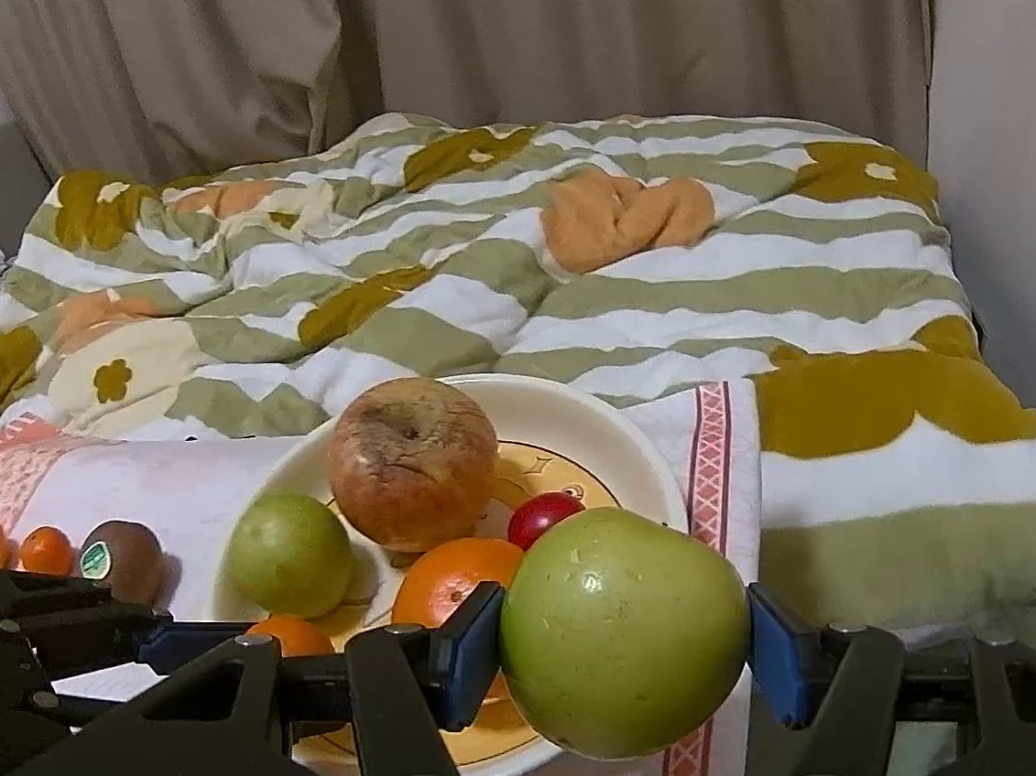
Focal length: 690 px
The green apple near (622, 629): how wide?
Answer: Around 4.5 centimeters across.
